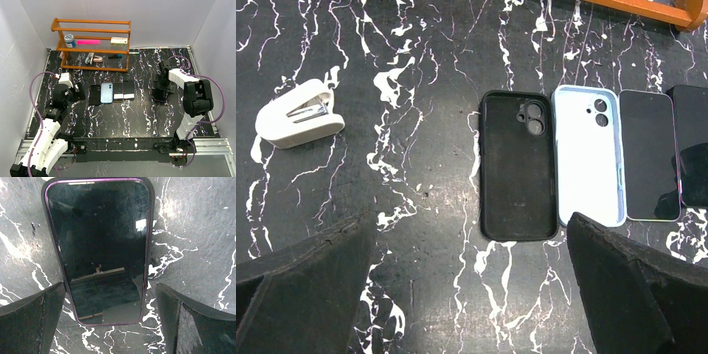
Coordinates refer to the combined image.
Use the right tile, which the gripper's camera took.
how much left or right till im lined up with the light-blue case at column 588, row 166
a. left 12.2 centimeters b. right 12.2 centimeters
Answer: b
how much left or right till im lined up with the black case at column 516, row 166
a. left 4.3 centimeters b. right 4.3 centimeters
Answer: b
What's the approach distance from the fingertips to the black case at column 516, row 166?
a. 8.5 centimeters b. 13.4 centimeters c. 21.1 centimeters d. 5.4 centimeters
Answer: b
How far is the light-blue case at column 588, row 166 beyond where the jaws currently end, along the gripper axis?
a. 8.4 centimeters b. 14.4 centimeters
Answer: b
